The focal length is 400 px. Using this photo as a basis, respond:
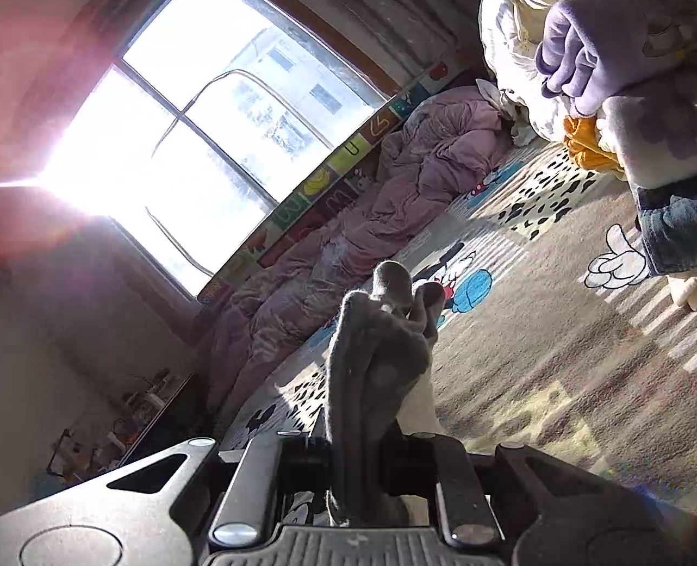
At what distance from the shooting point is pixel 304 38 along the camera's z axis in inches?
62.77

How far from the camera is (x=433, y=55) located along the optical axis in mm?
1505

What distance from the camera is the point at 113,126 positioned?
69.99 inches

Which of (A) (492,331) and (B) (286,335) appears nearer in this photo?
(A) (492,331)

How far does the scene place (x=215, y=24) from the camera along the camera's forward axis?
1634 mm

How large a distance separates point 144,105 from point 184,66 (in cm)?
28.3

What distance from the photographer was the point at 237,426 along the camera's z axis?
3.847ft

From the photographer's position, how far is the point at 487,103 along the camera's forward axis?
118.9 centimetres

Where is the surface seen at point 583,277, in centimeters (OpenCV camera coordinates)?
(25.3, -1.1, 38.7)

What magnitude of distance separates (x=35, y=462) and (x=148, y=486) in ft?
7.18

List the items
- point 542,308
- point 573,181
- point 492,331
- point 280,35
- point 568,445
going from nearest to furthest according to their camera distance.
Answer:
point 568,445
point 542,308
point 492,331
point 573,181
point 280,35

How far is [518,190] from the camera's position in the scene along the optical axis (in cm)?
82.6

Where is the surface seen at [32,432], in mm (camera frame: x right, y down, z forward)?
(-1663, 727, 1524)

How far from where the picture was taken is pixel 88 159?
5.977 feet

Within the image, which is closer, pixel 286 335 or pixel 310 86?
pixel 286 335

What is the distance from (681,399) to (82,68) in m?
2.54

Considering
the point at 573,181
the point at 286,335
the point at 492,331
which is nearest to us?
the point at 492,331

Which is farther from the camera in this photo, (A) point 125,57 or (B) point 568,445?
(A) point 125,57

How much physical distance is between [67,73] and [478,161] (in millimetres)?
2150

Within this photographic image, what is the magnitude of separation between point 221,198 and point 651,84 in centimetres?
182.8

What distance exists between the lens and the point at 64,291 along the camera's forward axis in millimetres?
1972

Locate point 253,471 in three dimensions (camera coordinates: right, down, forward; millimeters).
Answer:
(-19, 38, 74)

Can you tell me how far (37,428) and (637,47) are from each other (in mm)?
2456
